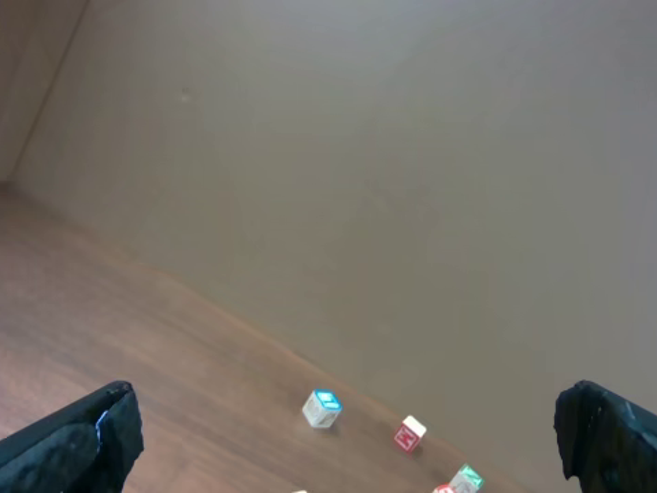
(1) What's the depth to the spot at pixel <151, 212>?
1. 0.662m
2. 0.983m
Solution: 1. 0.662m
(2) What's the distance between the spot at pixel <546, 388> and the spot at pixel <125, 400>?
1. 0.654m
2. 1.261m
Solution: 1. 0.654m
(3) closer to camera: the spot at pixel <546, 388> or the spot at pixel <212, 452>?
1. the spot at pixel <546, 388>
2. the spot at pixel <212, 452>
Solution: 2. the spot at pixel <212, 452>
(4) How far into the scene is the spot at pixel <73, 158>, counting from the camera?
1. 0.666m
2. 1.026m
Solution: 1. 0.666m
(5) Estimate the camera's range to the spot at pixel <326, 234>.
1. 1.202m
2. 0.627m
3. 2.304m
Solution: 2. 0.627m
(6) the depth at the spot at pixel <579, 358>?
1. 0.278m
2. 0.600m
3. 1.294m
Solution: 2. 0.600m
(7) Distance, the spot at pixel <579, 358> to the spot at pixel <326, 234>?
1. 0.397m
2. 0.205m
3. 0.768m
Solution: 1. 0.397m
